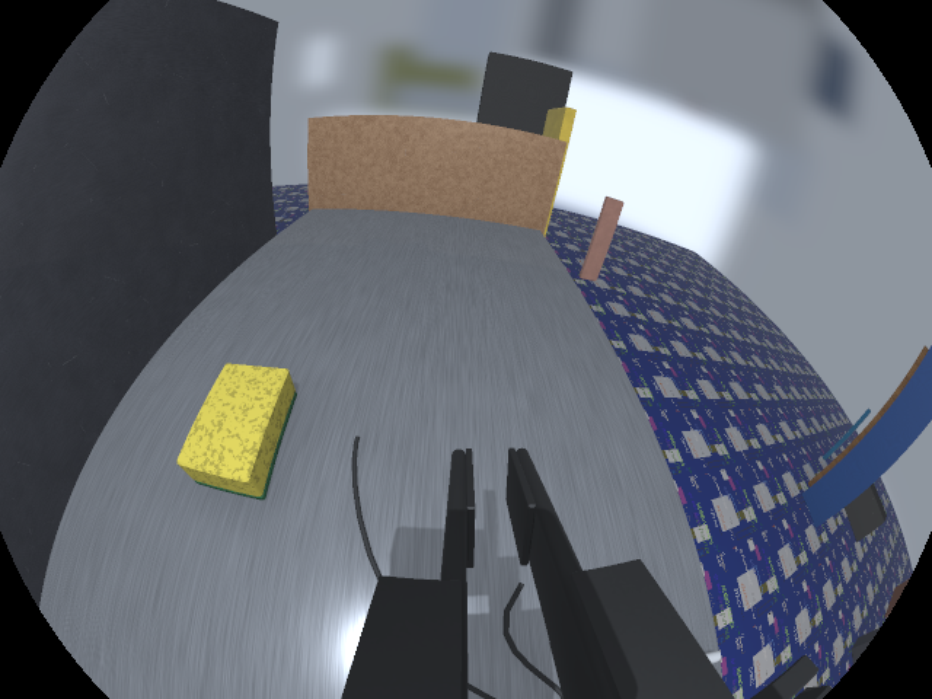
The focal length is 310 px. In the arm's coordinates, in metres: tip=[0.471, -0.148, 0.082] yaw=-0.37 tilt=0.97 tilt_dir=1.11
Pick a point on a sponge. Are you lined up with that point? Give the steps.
Sponge: pixel (239, 430)
Spot straight below the gripper: (456, 541)
Offset right in the image ≈ -0.167 m
Offset up in the image ≈ 0.044 m
Image right, in the arm's axes = (cos(yaw), sin(yaw)) = (cos(-0.37), sin(-0.37)) = (0.932, -0.362)
Image up, in the arm's axes = (-sin(yaw), cos(yaw)) = (0.362, 0.932)
Move = offset right * image right + offset up * image up = -0.167 * (0.932, -0.362) + 0.044 * (0.362, 0.932) = (-0.140, 0.101) m
New position = tip + move = (0.471, -0.148) + (-0.140, 0.101) = (0.331, -0.047) m
Length of the move = sqrt((-0.140)^2 + 0.101^2) = 0.173 m
Lined up (within 0.02 m)? 0.173 >= 0.02, so no
